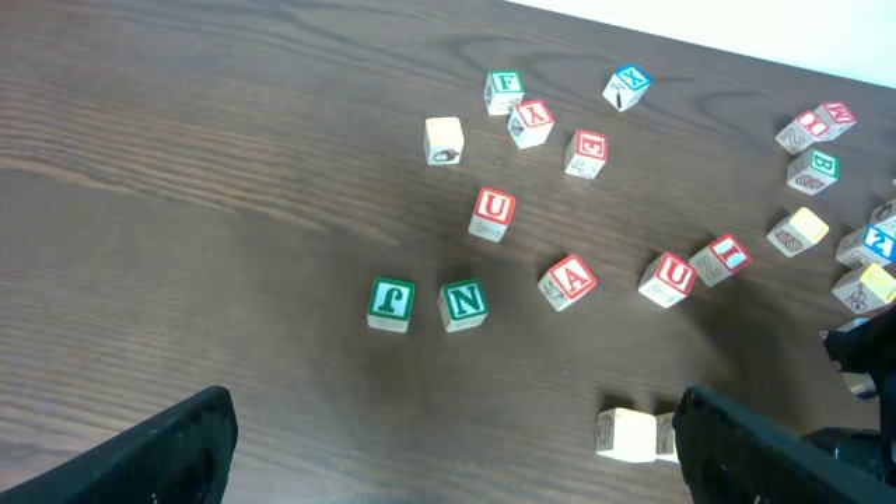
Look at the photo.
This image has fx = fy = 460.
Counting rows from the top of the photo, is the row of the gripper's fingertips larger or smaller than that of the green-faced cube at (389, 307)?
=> Larger
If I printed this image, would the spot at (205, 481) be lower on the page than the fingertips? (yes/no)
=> Yes
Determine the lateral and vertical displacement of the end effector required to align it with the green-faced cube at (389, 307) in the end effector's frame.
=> Left by 4.4 centimetres, down by 10.6 centimetres
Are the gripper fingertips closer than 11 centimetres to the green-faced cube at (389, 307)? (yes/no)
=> No
